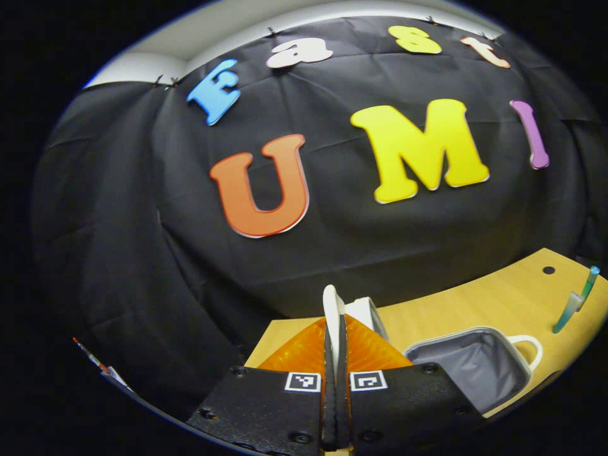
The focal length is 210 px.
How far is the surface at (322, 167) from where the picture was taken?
around 48.6 cm
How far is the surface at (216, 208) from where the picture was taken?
around 57.6 cm
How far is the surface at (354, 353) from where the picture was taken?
around 8.1 cm
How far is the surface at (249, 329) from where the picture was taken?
around 64.4 cm
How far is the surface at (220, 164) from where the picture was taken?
around 55.1 cm
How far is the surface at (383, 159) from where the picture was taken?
around 44.2 cm
